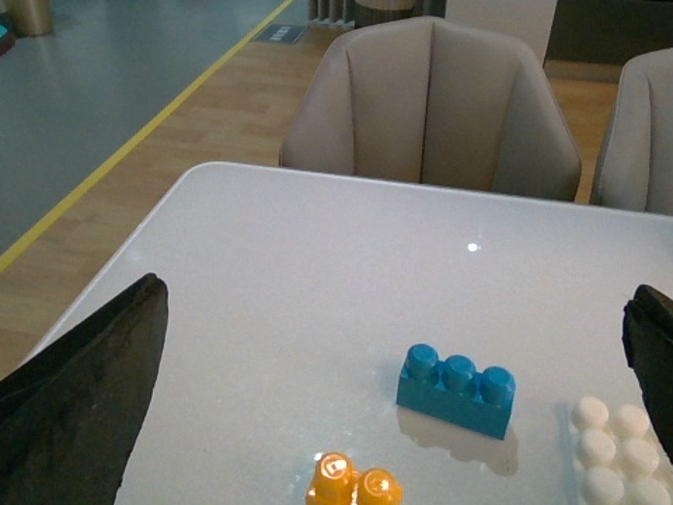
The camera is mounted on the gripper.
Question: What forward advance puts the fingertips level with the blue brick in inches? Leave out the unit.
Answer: 8.8

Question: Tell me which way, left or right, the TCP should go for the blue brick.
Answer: right

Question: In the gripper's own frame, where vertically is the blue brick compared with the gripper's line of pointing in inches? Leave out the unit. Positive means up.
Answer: -12.0

